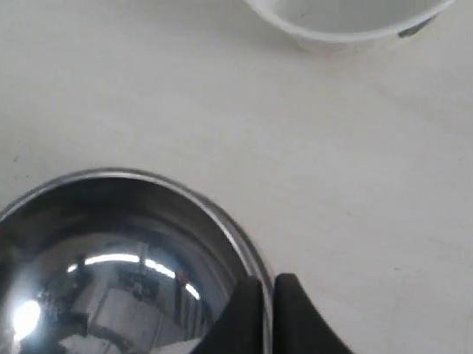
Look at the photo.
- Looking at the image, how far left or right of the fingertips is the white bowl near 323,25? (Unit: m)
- Estimate: 0.037 m to the right.
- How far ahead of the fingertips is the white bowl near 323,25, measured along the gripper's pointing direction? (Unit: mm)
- 187 mm in the pointing direction.
